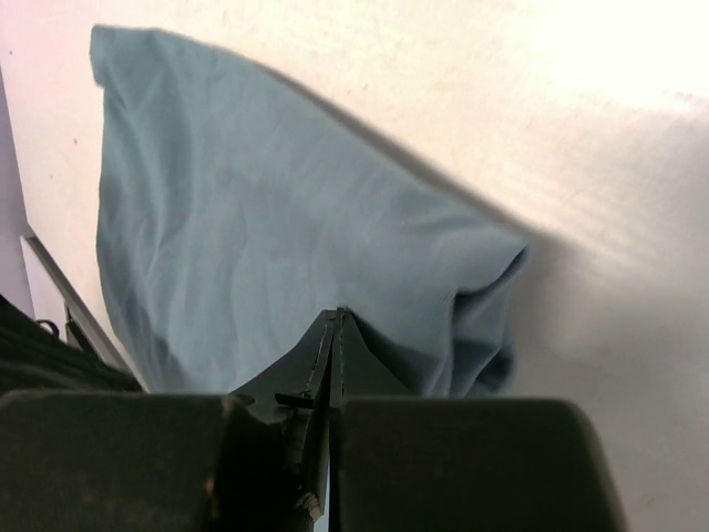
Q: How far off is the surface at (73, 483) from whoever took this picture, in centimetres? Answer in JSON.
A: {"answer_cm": 3.0}
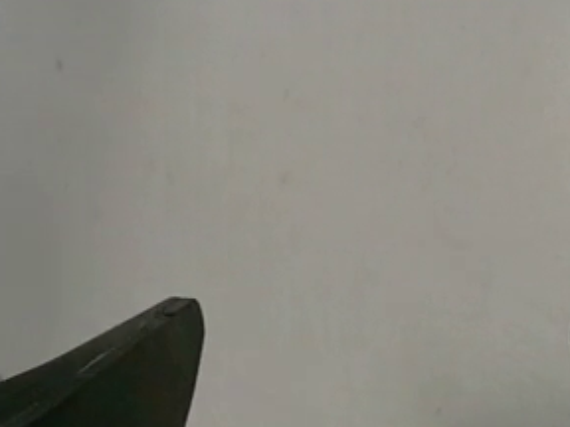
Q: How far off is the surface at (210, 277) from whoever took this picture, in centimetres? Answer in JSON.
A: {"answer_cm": 43.9}
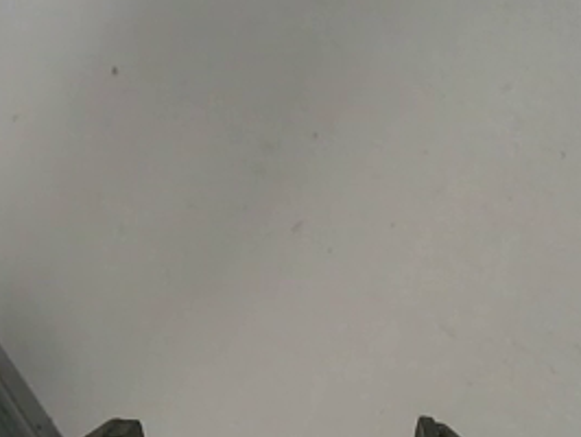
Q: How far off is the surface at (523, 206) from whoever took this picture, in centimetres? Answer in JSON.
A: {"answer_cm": 34.1}
